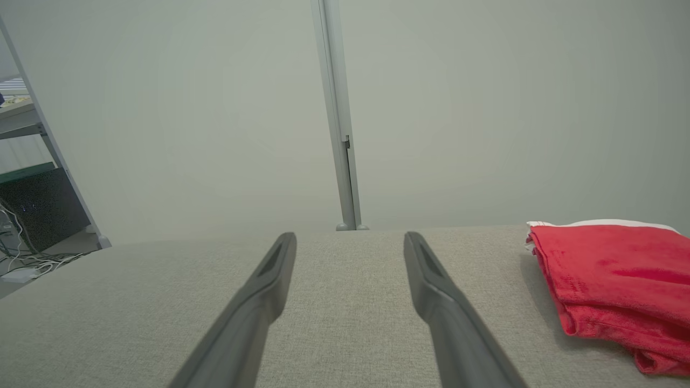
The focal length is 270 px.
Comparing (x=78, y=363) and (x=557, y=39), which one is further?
(x=557, y=39)

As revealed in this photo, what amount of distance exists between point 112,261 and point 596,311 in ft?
2.340

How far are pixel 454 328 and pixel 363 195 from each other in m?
0.725

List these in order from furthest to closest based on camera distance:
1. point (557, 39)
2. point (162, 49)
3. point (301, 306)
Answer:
point (162, 49) > point (557, 39) > point (301, 306)

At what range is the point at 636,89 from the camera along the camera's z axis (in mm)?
555

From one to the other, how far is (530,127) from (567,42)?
0.187 meters

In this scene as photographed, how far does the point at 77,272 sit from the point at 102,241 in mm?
755

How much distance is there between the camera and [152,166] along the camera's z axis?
2.891 ft

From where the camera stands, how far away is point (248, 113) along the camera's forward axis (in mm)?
758

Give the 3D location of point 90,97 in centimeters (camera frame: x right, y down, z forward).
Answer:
(-81.3, -37.9, 82.0)

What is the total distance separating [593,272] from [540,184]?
553 millimetres

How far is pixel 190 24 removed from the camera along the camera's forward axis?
2.264 ft

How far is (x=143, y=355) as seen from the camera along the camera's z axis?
0.856 feet

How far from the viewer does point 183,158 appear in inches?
33.44

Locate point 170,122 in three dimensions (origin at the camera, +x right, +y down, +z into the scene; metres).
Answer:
(-0.536, -0.289, 0.810)

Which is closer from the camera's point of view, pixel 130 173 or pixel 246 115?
pixel 246 115

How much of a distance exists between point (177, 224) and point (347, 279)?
877mm

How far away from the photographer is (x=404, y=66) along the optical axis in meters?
0.634

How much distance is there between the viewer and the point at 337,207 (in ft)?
2.715

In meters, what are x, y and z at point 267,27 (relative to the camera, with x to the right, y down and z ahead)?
(-0.193, -0.476, 0.663)

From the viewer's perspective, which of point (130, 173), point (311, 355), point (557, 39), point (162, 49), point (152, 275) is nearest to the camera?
point (311, 355)

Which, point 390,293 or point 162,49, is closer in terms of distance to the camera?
point 390,293

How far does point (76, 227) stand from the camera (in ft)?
5.870
